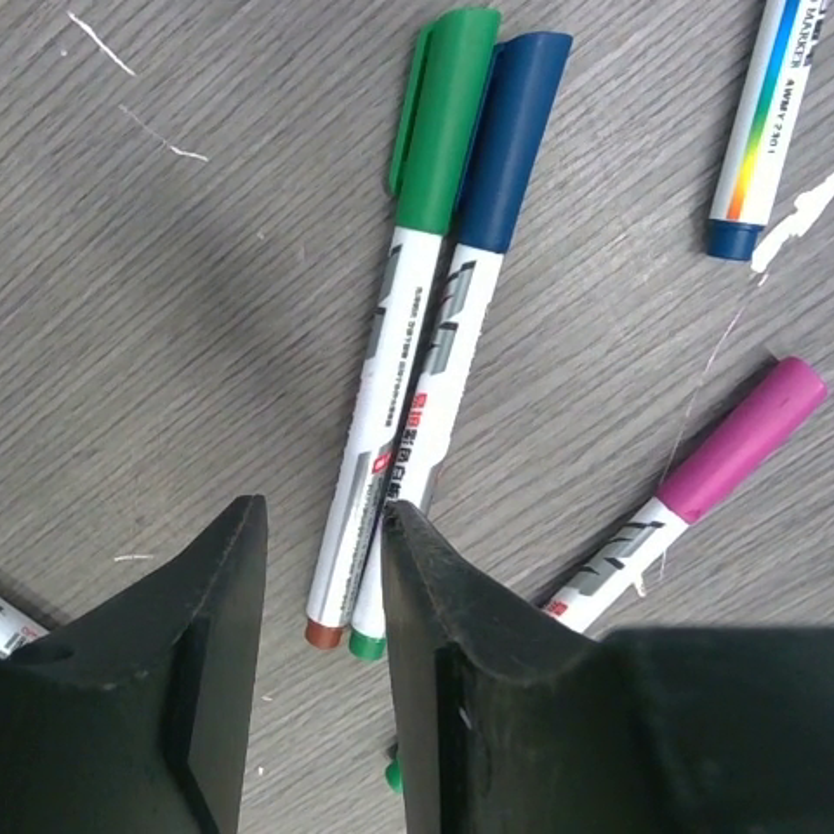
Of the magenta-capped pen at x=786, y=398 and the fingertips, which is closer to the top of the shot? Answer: the magenta-capped pen at x=786, y=398
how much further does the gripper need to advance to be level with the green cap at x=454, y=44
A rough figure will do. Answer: approximately 0.06 meters
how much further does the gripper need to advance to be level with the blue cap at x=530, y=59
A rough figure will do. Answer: approximately 0.06 meters
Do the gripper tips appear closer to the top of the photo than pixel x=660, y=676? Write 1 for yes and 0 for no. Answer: 1
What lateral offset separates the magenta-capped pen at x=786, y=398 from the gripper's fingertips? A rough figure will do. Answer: right: 0.10 meters
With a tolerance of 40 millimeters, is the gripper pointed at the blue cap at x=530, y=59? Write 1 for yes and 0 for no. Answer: 0
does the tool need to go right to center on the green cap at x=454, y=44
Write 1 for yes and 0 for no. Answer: 1
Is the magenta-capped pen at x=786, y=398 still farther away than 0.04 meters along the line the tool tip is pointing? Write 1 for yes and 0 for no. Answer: 0
